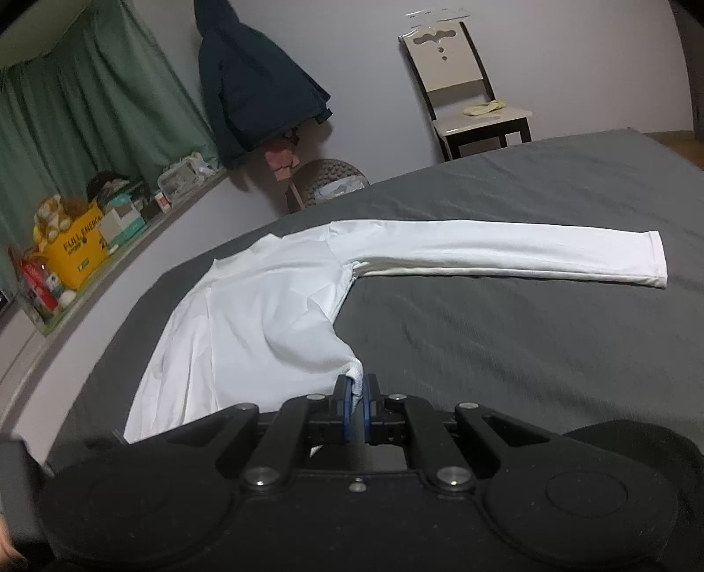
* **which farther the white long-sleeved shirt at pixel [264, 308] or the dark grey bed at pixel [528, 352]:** The white long-sleeved shirt.
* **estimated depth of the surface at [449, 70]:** 1.3 m.
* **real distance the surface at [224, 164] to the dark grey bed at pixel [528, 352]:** 1.6 m.
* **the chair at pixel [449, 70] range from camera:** 1.3 m.
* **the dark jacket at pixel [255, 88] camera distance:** 1.2 m.
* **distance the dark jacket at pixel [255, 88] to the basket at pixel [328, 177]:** 0.7 m.
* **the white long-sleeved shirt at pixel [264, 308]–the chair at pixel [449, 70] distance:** 1.6 m.
